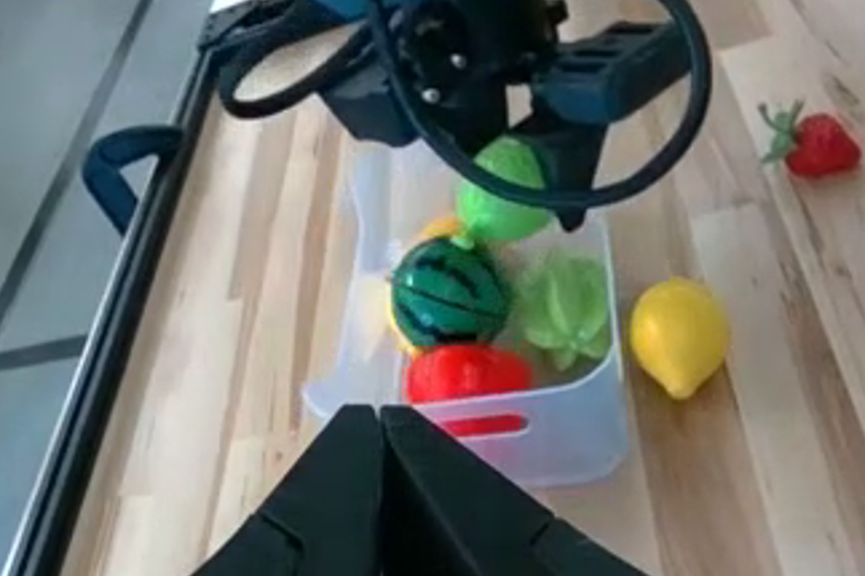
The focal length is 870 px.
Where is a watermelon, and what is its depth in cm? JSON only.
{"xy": [445, 282], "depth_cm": 41.5}
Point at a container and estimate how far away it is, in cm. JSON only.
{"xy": [553, 429], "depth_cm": 36.6}
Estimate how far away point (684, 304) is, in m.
0.391
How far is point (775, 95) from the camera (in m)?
0.500
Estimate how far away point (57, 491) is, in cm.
50.8
